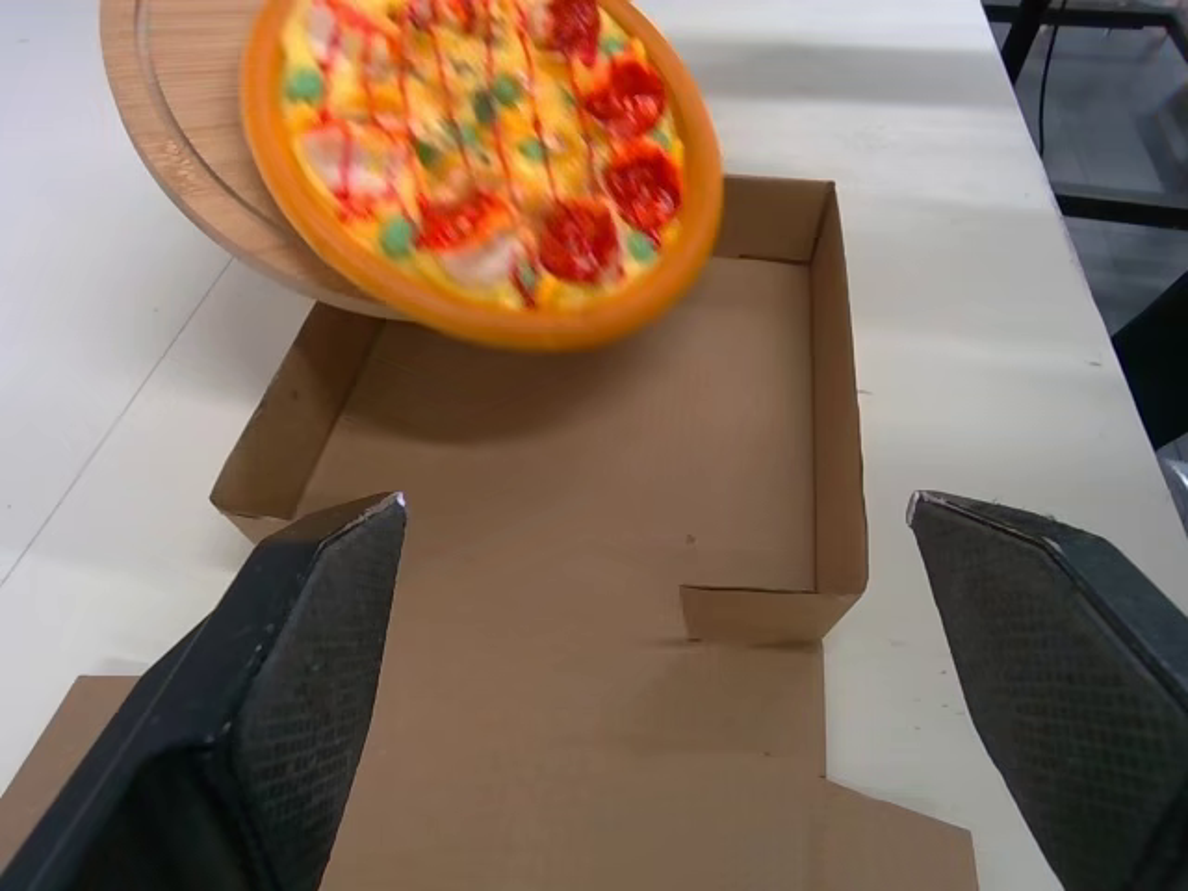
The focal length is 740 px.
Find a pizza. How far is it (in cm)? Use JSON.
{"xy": [489, 143], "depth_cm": 24.6}
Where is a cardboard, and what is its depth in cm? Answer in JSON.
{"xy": [641, 500], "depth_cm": 25.0}
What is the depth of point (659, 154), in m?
0.27
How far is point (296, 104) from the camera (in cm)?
22.2
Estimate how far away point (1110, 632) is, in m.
0.06
